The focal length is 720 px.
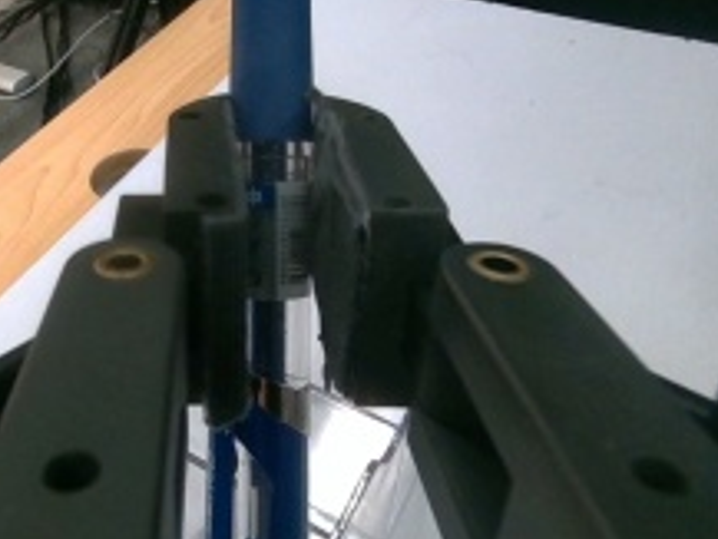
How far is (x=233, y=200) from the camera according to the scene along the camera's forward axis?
0.276 feet

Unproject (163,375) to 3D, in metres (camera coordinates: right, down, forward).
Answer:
(-0.017, 0.010, 0.063)

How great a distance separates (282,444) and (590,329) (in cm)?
4.6

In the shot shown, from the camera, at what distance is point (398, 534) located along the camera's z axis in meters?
0.264

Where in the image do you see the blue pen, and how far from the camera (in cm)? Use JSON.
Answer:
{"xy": [272, 1], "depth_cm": 9.6}

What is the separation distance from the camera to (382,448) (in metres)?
0.283

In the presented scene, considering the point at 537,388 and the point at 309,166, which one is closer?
the point at 537,388

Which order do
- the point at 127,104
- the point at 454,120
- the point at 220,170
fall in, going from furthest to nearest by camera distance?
the point at 127,104, the point at 454,120, the point at 220,170

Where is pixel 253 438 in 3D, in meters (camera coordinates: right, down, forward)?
(-0.015, 0.024, 0.101)

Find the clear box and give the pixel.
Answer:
(355, 494)

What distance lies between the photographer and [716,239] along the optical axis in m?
0.372

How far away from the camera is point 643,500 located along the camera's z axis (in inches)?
2.30

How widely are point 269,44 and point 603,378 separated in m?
0.059

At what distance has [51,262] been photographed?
338 mm

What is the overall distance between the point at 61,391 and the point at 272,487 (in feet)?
0.160

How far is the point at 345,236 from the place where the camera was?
0.289 ft

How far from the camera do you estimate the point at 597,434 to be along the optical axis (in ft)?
0.209

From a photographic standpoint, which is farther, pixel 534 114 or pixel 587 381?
pixel 534 114

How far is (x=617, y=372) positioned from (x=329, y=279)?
3.7 cm
